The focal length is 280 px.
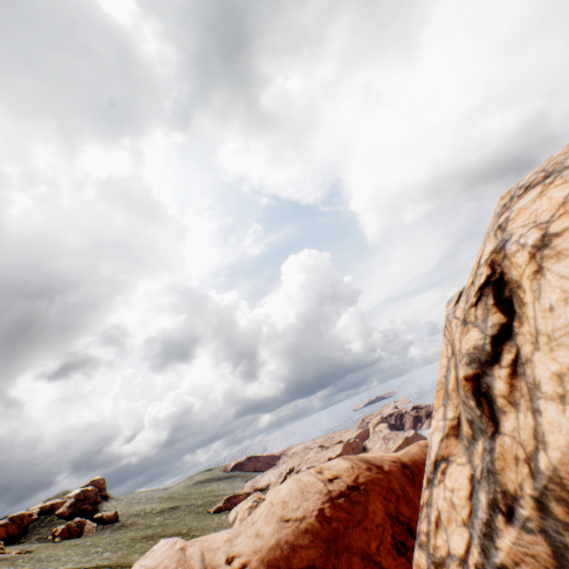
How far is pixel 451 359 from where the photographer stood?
8727 millimetres

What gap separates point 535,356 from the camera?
219 inches

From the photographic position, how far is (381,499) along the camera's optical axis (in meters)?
12.0

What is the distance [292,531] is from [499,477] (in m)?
9.36

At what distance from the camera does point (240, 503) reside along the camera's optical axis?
75938 mm

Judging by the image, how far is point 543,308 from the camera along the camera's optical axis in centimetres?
550

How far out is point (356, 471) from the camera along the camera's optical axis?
43.8 ft

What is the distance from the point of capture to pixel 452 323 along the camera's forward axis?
842 cm

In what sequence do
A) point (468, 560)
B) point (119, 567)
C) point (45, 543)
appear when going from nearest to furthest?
point (468, 560)
point (119, 567)
point (45, 543)

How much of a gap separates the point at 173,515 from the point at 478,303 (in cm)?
9709

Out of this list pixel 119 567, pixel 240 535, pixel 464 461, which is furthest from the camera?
pixel 119 567

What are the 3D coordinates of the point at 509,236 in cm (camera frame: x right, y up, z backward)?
(536, 115, -677)

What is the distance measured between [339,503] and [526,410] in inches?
383

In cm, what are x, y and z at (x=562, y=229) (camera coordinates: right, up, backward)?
(520, 102, -533)

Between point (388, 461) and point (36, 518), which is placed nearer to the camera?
point (388, 461)

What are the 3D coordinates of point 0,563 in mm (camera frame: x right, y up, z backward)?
(-46677, -45800, -46750)

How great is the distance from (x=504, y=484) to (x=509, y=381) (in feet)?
6.49

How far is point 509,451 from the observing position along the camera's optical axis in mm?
5691

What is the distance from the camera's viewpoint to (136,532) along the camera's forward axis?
65.1 m

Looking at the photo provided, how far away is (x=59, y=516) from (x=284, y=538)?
9364 cm

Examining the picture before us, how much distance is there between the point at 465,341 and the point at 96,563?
6886 centimetres

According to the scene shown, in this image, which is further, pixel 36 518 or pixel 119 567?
pixel 36 518

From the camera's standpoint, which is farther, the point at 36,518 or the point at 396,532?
the point at 36,518
